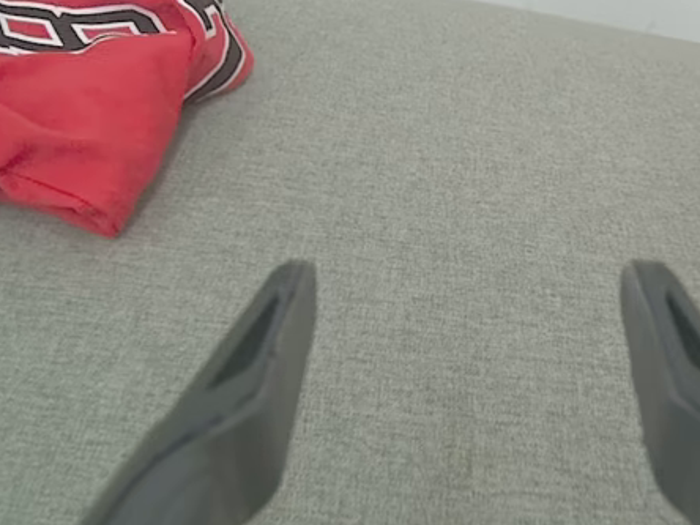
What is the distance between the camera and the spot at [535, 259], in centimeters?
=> Roughly 24.9 centimeters
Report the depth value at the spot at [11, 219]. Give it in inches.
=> Roughly 9.8 inches
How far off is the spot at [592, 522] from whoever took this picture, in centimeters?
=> Roughly 19.0 centimeters
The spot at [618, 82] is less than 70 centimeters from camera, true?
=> Yep
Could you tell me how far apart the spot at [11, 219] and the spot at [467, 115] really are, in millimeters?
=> Roughly 168 millimeters
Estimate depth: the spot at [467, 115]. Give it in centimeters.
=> Roughly 30.9 centimeters
